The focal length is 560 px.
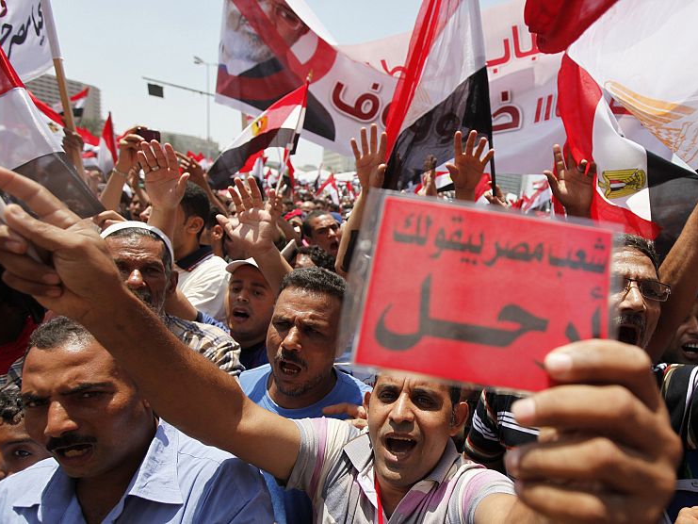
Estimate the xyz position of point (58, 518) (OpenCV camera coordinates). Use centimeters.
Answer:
(-81, 72, 154)

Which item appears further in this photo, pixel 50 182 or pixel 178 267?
pixel 178 267

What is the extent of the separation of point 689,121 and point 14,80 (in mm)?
3312

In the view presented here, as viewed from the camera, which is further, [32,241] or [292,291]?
[292,291]

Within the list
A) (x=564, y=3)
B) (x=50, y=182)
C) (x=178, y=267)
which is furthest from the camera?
(x=178, y=267)

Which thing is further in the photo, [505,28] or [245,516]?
[505,28]

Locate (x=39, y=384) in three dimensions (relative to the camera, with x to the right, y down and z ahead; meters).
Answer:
(-0.91, 0.36, 1.62)

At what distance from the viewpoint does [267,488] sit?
161 cm

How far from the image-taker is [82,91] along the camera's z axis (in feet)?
39.5

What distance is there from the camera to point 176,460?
5.33 feet

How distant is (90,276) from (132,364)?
229mm

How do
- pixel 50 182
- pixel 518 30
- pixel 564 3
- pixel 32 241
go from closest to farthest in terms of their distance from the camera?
pixel 32 241
pixel 50 182
pixel 564 3
pixel 518 30

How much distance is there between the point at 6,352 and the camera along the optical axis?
2.80 meters

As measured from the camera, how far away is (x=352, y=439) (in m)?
1.77

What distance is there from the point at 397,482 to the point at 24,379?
3.80ft

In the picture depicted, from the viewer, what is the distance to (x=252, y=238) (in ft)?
10.2

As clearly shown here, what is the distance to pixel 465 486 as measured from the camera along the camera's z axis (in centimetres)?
156

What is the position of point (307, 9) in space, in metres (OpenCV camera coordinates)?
(-0.41, -2.46, 5.43)

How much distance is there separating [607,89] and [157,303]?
2552 millimetres

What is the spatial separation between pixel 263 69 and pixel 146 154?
2.62 metres

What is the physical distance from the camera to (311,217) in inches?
242

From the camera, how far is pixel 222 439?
137 centimetres

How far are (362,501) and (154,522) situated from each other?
58cm
